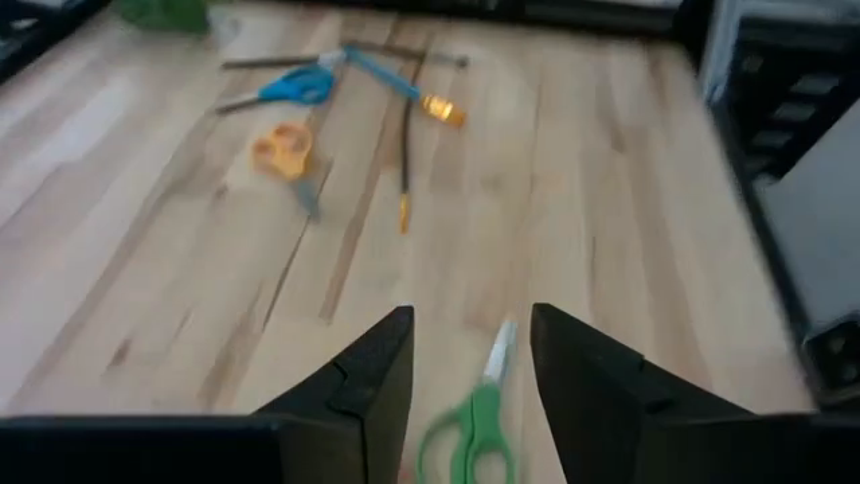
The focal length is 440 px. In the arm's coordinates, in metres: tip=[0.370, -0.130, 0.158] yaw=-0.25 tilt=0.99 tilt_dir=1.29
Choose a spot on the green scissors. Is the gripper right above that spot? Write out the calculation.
Green scissors: pixel (469, 424)
Spot straight below the gripper: (439, 459)
Error right in the picture: about 0.017 m
Error up in the picture: about 0.019 m
Picture right, in the arm's axes = (cos(yaw), sin(yaw)) = (cos(-0.25), sin(-0.25)) = (0.969, -0.247)
Picture up, in the arm's axes = (-sin(yaw), cos(yaw)) = (0.247, 0.969)
Move = error right * picture right + error up * picture up = 0.017 * (0.969, -0.247) + 0.019 * (0.247, 0.969) = (0.021, 0.014) m
Goal = tip + move = (0.370, -0.130) + (0.021, 0.014) = (0.391, -0.116) m
Distance to move = sqrt(0.021^2 + 0.014^2) = 0.025 m
Lined up (within 0.02 m)? 0.025 >= 0.02, so no
